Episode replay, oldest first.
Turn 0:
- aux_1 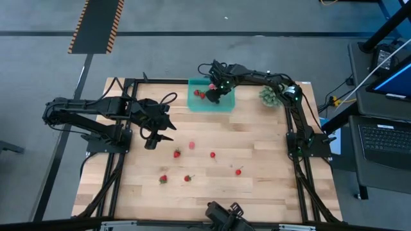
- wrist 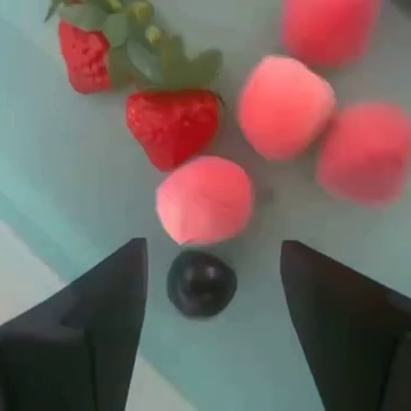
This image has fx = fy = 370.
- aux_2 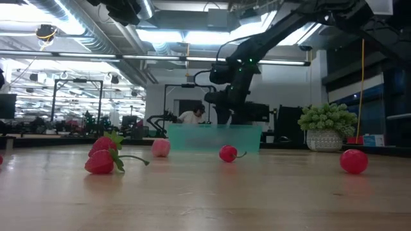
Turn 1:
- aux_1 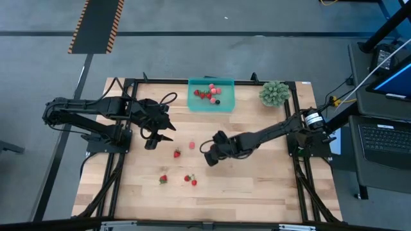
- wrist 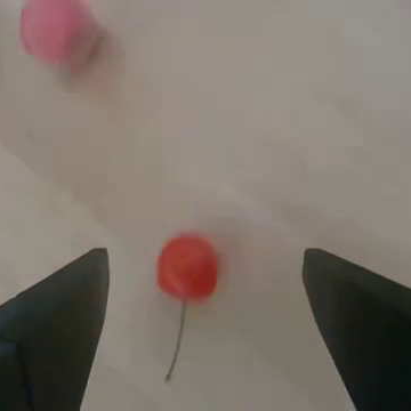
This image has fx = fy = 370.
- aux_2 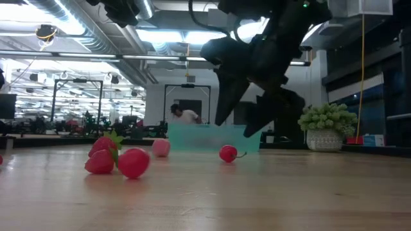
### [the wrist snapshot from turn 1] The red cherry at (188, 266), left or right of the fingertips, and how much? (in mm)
8 left

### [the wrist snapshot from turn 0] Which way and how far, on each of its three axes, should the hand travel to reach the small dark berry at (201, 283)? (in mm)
3 left, then 18 down, then 21 forward

